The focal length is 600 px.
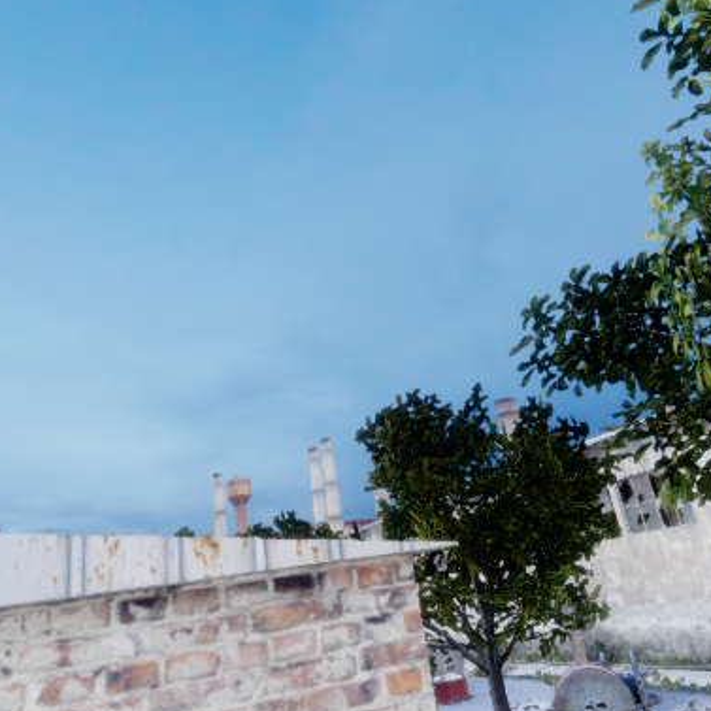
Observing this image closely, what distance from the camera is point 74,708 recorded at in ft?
11.3

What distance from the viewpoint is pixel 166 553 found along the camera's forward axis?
3.71 m

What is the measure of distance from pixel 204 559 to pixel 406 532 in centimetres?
1097

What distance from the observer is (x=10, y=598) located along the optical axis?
3.32m

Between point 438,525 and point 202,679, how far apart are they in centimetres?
629

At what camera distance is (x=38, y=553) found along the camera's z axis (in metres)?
3.45

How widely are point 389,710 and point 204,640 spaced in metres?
1.35

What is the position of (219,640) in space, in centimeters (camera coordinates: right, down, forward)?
(-85, 180, 387)

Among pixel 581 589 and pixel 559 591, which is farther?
pixel 581 589

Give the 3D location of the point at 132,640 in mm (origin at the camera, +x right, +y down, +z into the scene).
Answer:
(-1321, 1705, 3682)

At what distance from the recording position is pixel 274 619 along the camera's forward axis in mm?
4043

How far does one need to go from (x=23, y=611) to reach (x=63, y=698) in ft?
1.73

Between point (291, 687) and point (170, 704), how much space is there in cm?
74

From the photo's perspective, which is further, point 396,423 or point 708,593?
point 708,593

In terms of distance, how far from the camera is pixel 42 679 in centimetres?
344

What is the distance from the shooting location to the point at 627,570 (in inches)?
1097

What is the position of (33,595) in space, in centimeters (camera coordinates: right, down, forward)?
(-175, 131, 336)

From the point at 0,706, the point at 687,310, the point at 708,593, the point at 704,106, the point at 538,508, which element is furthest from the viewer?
the point at 708,593

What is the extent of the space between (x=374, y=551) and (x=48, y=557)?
6.65 feet

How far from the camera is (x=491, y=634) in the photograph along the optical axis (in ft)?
35.9

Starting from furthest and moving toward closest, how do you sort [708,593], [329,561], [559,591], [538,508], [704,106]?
[708,593]
[538,508]
[559,591]
[704,106]
[329,561]

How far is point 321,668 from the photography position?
13.3ft
